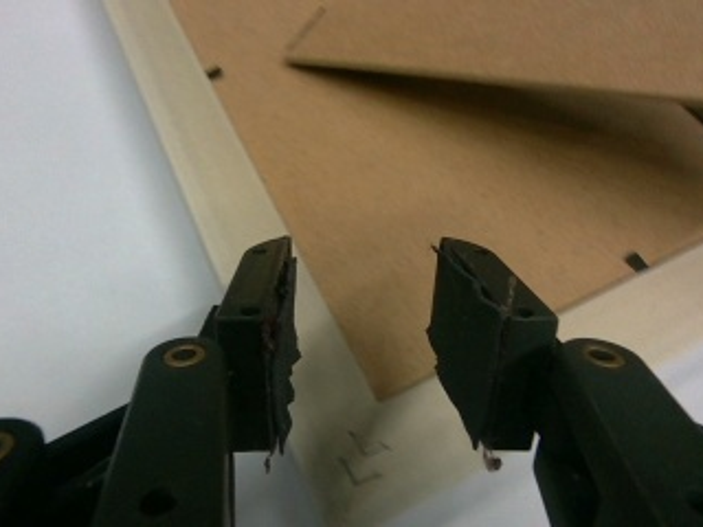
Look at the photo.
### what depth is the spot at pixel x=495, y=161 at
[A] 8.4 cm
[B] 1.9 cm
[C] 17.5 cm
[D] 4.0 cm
[C] 17.5 cm

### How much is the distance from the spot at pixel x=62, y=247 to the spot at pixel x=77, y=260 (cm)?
0.8 cm

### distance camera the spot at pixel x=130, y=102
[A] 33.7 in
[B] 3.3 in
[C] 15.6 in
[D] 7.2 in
[D] 7.2 in

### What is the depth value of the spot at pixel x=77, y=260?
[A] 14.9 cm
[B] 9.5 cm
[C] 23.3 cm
[A] 14.9 cm

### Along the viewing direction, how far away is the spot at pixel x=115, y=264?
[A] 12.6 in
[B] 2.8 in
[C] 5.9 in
[C] 5.9 in

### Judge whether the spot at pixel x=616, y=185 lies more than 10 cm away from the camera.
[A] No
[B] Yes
[B] Yes

